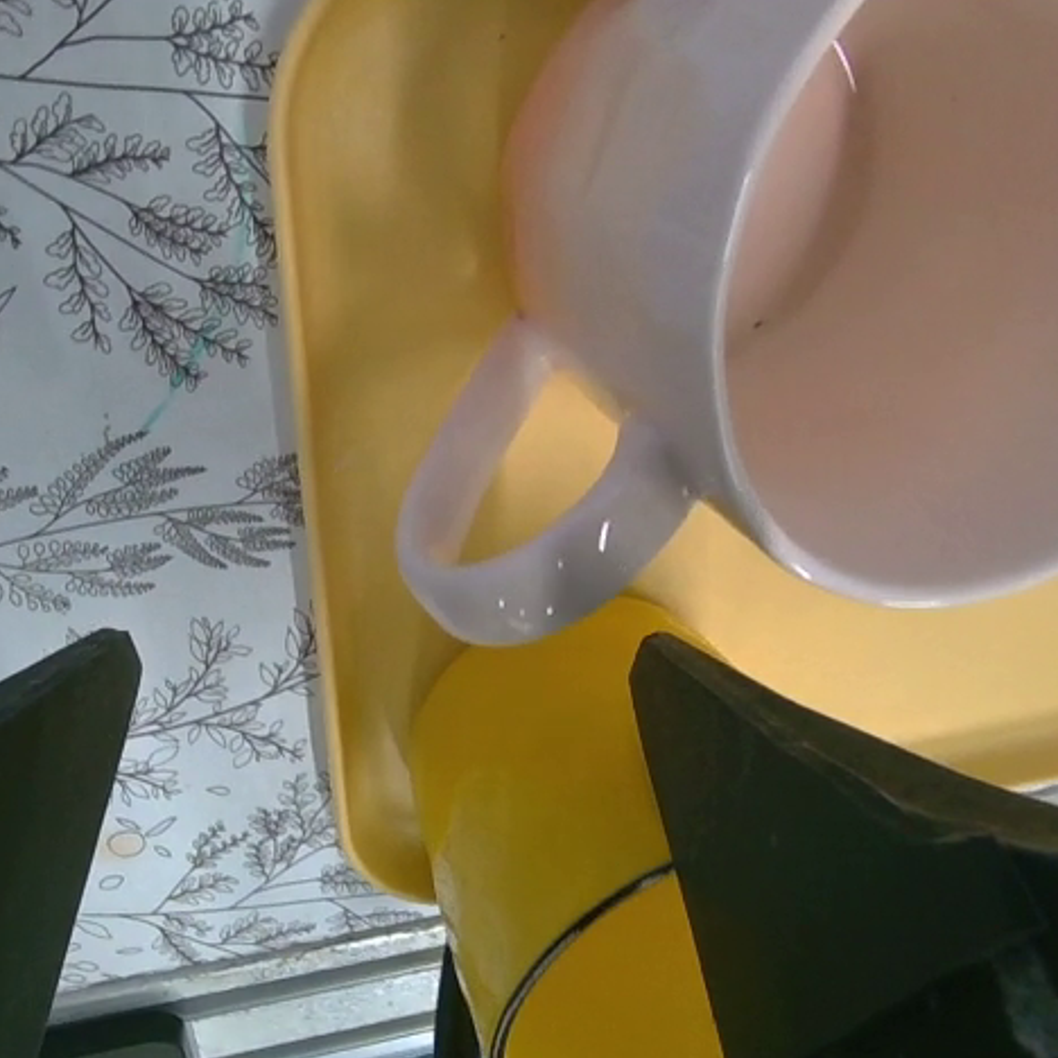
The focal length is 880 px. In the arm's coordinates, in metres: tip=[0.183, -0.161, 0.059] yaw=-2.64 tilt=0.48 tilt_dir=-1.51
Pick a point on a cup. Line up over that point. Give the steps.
Cup: pixel (817, 211)
Spot straight below the gripper: (339, 535)
Gap right in the picture ~ 0.098 m
Gap up in the picture ~ 0.065 m
Picture right, in the arm's axes = (cos(yaw), sin(yaw)) = (cos(-2.64), sin(-2.64)) = (-0.877, -0.481)
Picture up, in the arm's axes = (-sin(yaw), cos(yaw)) = (0.481, -0.877)
Move = gap right * picture right + gap up * picture up = 0.098 * (-0.877, -0.481) + 0.065 * (0.481, -0.877) = (-0.055, -0.104) m
Goal = tip + move = (0.183, -0.161) + (-0.055, -0.104) = (0.128, -0.265) m
Length of the move = sqrt((-0.055)**2 + (-0.104)**2) = 0.118 m
Lined up already (within 0.02 m)? 0.118 >= 0.02, so no
